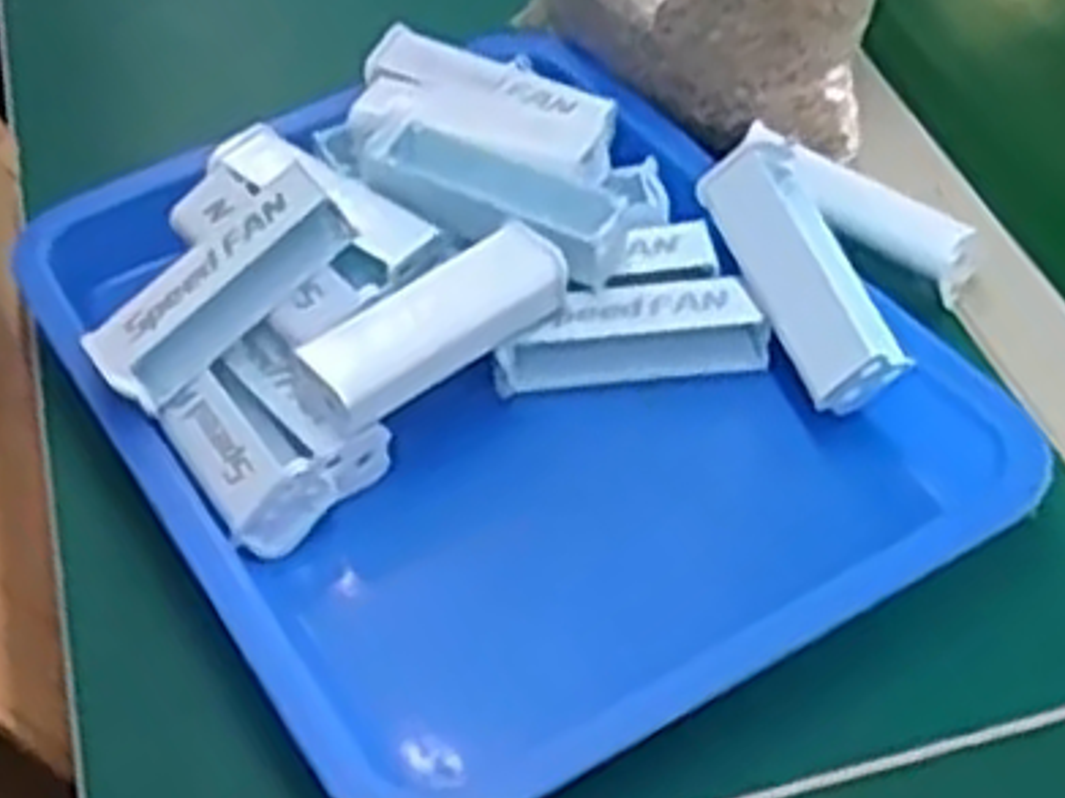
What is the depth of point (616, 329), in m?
0.591
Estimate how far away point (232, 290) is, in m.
0.562
